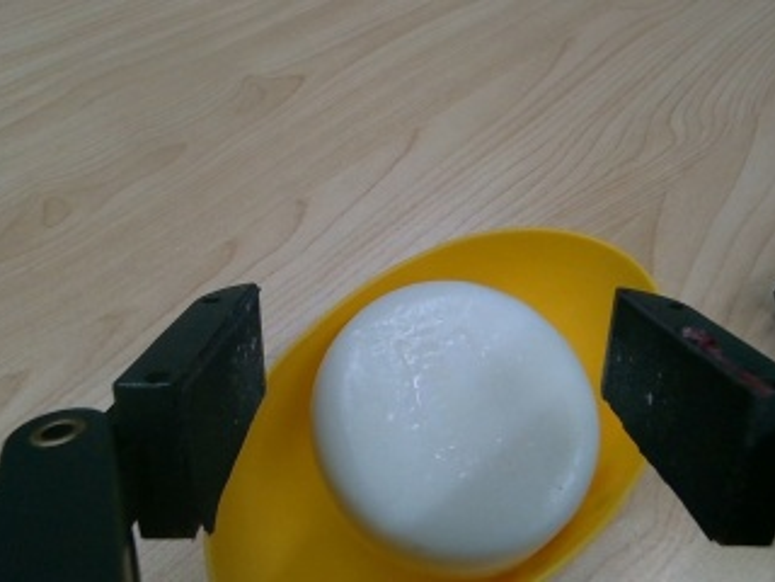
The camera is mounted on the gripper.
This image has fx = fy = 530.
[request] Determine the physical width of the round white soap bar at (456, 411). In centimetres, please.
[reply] 6 centimetres.
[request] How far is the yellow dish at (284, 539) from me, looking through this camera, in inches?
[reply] 5 inches.
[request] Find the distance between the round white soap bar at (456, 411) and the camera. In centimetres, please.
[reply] 11 centimetres.
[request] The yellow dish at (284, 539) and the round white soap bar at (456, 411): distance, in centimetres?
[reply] 5 centimetres.
